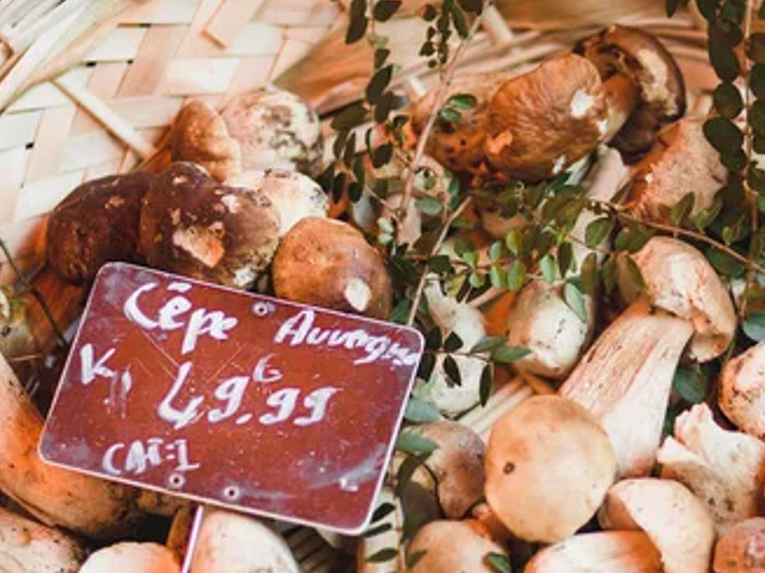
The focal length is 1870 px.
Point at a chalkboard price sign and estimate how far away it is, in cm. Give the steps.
Pixel: (230, 396)
Opposite edges: (66, 373), (398, 424)
Size in pixels = sqrt((398 - 66)^2 + (424 - 373)^2) = 336 px
Actual size ≈ 10.6 cm
Distance = focal length * actual size / size in pixels = 1870 * 10.6 / 336 = 59.0 cm
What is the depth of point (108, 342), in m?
0.605
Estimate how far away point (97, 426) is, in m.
0.592
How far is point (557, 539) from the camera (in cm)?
56.4
